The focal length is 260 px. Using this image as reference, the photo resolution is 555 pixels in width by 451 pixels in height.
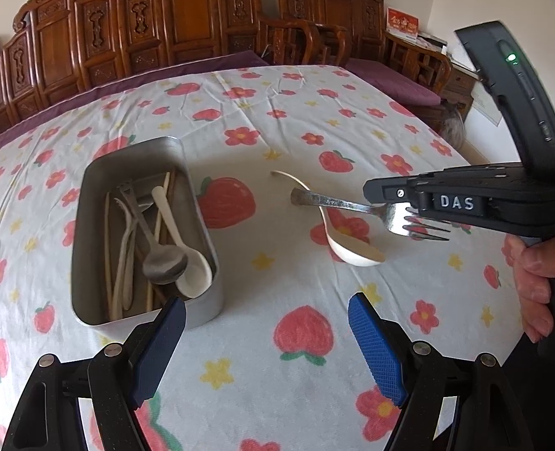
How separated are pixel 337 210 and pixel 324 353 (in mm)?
160

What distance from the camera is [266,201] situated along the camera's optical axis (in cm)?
28.8

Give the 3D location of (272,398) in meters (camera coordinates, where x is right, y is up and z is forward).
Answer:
(-0.002, -0.132, 0.162)

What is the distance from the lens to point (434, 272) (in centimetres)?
24.4

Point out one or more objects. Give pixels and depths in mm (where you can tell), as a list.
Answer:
- metal fork (335,202)
- white spoon (194,276): 202 mm
- metal spoon (162,266): 198 mm
- metal tin (202,247)

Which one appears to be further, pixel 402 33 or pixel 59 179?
pixel 402 33

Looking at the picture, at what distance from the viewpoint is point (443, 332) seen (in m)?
0.200

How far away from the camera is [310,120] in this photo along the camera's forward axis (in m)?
0.418

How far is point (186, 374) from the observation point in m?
0.167

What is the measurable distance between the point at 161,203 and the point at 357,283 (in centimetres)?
21.9

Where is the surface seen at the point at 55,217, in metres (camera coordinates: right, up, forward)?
(-0.298, 0.013, 0.247)

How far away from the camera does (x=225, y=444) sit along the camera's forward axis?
0.134 m

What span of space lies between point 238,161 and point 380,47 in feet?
5.075

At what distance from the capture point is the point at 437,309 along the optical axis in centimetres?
21.6

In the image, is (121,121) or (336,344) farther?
(121,121)

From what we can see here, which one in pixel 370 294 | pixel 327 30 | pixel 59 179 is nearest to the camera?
pixel 370 294

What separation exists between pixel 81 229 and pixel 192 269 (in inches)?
4.64

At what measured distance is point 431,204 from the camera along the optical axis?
0.111m
